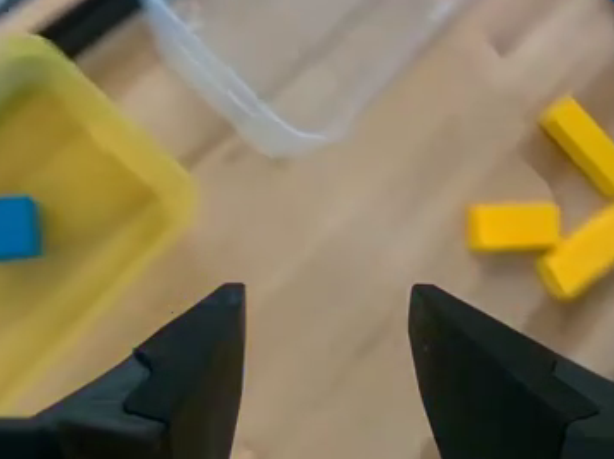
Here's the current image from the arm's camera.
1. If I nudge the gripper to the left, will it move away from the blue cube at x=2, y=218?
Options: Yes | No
No
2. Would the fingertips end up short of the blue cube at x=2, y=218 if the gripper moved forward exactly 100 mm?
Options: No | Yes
Yes
